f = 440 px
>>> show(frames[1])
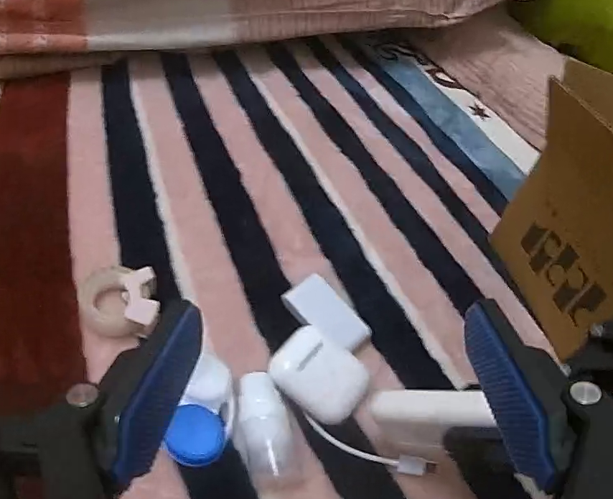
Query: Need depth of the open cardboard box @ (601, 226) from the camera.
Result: 24.2 cm.
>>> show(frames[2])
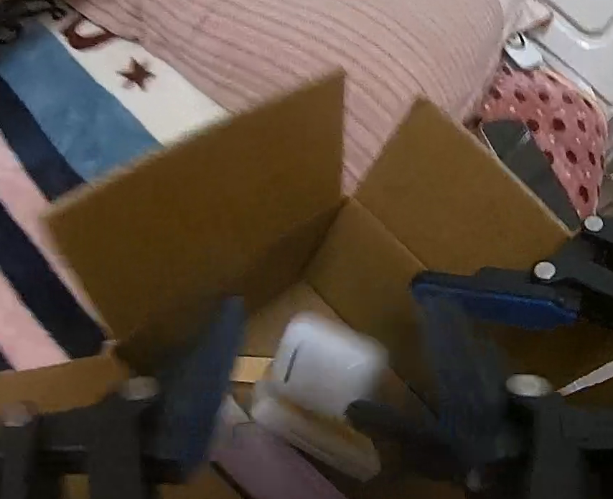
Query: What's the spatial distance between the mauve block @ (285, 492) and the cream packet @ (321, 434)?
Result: 4.2 cm.
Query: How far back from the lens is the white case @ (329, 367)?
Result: 18.9 cm.
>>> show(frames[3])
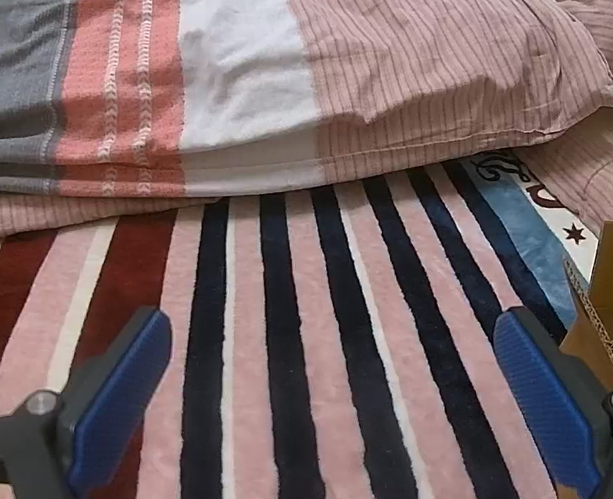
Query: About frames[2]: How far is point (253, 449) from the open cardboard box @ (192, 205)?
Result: 14.4 cm.
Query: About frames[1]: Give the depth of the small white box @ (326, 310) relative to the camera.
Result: 26.3 cm.
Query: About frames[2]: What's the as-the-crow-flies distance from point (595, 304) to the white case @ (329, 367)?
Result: 11.2 cm.
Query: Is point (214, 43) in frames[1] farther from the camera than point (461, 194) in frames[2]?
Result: Yes.
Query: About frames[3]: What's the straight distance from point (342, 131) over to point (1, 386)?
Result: 45.2 cm.
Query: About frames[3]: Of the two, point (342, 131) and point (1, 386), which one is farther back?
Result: Point (342, 131).
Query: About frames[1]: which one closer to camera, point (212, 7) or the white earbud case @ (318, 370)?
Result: The white earbud case @ (318, 370).
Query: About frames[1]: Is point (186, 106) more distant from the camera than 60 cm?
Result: No.
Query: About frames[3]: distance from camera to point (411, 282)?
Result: 44.5 cm.
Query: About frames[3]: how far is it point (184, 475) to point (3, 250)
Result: 34.6 cm.
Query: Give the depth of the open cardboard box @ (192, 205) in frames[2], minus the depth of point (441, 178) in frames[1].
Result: -25.8 cm.
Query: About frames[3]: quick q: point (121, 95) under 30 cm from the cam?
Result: No.
